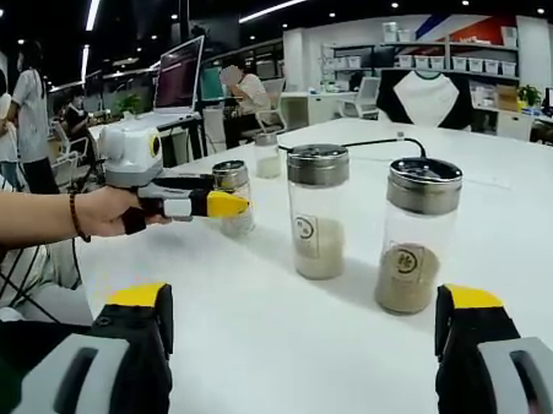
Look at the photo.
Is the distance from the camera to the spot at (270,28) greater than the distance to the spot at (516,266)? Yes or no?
Yes.
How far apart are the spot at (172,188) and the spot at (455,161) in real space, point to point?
Roughly 59.4 centimetres.
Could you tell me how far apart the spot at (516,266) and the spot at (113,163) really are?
Roughly 47.4 centimetres.
